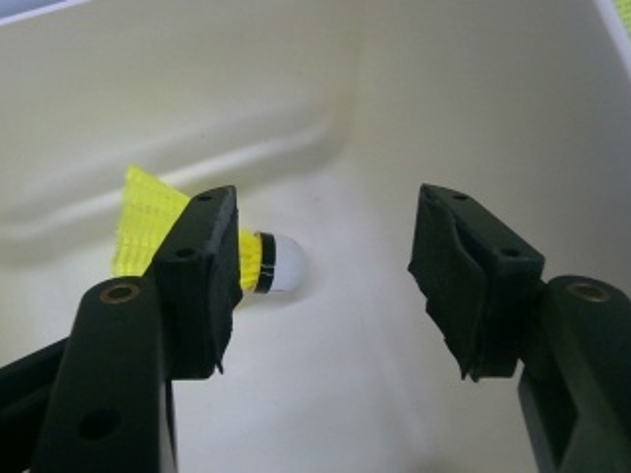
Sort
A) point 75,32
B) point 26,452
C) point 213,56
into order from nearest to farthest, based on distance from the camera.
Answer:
point 26,452, point 75,32, point 213,56

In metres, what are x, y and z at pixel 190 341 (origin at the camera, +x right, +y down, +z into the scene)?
(-0.024, 0.020, 0.080)

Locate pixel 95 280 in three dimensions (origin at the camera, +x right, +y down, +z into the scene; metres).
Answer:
(-0.101, 0.020, 0.191)

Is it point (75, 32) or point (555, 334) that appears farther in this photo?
point (75, 32)

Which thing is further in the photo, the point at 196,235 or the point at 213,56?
the point at 213,56

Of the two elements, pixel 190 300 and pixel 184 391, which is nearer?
pixel 190 300

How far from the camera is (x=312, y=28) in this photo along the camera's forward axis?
0.155 m

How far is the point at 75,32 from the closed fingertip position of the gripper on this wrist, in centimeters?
9.7

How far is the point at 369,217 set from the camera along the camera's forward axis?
20.6cm

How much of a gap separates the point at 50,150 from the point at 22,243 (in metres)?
0.045

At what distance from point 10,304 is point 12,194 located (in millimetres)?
50

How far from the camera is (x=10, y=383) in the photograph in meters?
0.064

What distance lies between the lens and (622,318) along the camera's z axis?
69 millimetres

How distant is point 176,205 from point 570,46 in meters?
0.131

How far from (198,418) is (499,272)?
6.40 inches

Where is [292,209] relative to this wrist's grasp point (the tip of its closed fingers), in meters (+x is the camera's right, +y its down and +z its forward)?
(-0.011, -0.008, 0.099)

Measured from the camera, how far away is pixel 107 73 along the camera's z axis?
15.1 centimetres

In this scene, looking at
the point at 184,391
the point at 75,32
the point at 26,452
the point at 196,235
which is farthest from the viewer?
the point at 184,391

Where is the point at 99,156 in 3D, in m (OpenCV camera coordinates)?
(-0.099, -0.037, 0.192)

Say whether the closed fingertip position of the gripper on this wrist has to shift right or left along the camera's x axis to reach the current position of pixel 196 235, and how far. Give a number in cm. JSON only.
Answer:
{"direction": "left", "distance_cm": 2.4}

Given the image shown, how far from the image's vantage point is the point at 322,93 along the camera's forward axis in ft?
0.636

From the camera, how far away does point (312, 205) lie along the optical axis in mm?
208

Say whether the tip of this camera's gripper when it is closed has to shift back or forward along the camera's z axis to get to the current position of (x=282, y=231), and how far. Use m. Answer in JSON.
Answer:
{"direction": "forward", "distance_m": 0.097}

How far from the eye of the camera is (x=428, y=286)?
102 mm

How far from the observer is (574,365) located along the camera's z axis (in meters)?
0.062

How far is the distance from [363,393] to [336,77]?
0.467 feet

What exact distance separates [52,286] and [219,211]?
13.6 centimetres
